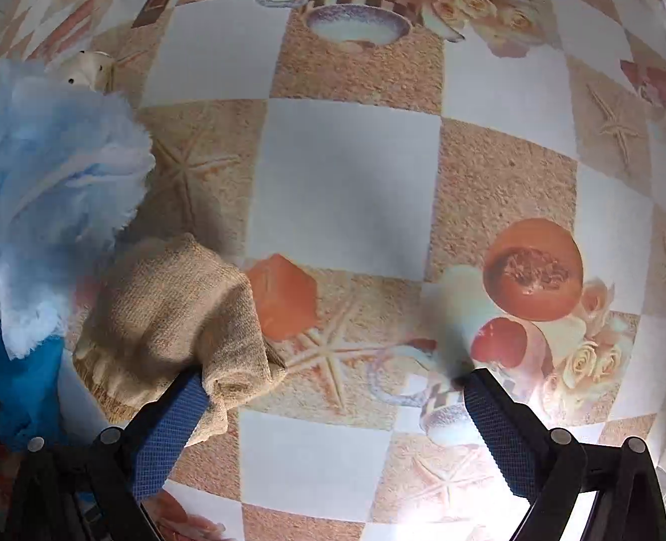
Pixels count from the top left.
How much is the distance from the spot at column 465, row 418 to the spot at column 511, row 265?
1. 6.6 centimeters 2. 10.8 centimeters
1
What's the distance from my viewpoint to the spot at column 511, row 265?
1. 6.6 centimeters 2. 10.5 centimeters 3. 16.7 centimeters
2
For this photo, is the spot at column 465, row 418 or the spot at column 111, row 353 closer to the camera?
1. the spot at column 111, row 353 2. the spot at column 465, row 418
1
